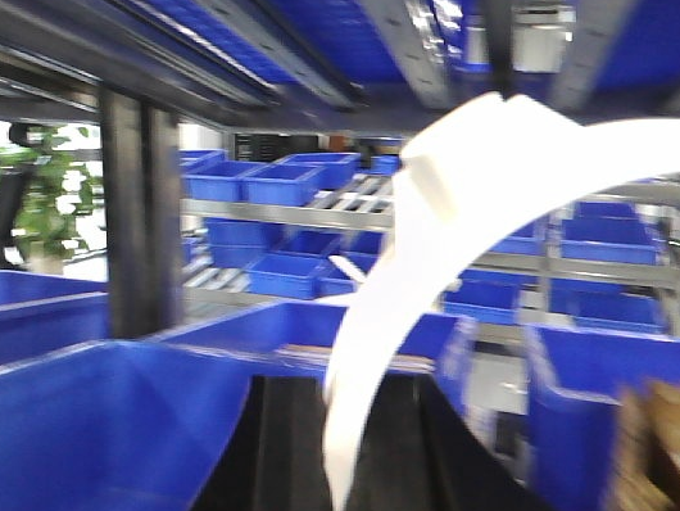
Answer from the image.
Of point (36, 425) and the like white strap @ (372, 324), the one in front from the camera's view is the like white strap @ (372, 324).
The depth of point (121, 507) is 63 centimetres.
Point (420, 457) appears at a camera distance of 10 centimetres.
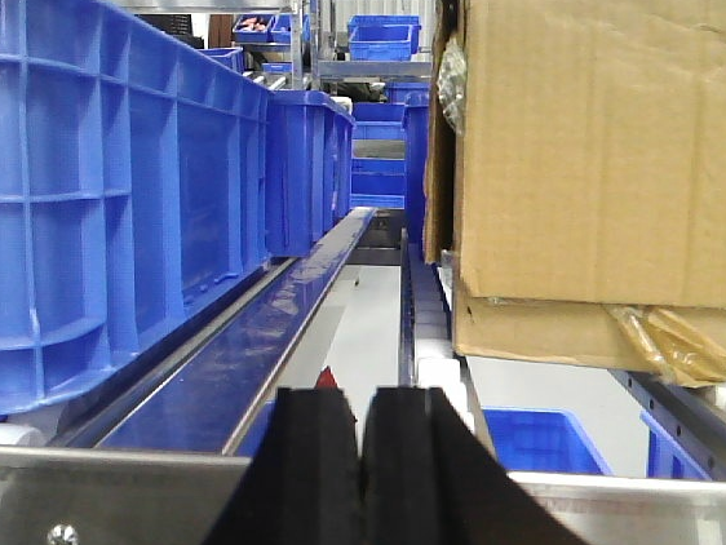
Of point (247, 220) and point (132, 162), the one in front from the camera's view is point (132, 162).
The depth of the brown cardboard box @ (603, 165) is 31 centimetres.
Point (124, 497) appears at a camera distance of 19 centimetres.
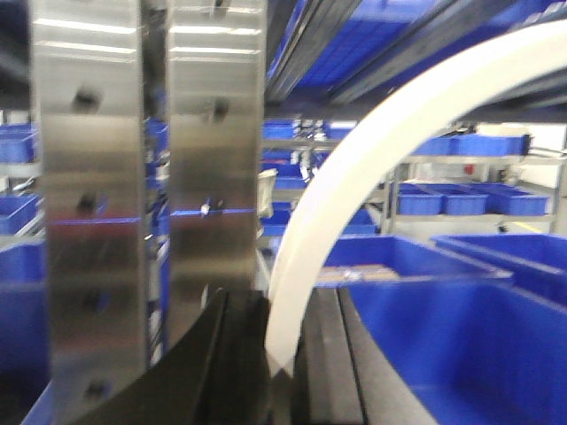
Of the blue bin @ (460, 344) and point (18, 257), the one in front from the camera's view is the blue bin @ (460, 344).
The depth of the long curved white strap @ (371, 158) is 10 centimetres.
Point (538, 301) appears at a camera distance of 60 centimetres.
